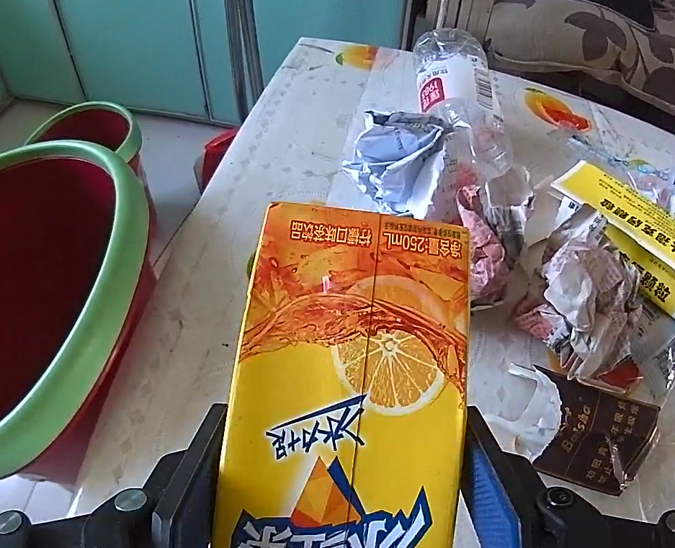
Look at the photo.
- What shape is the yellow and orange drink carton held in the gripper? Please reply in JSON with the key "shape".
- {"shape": "rectangular box"}
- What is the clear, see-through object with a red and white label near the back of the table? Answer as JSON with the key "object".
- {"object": "plastic bottle"}
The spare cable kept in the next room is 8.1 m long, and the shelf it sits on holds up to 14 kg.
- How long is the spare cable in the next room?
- The spare cable is 8.1 m long.
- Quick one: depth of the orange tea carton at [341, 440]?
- 92 mm
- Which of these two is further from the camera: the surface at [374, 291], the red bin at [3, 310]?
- the red bin at [3, 310]
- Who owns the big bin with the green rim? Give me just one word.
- Unknown
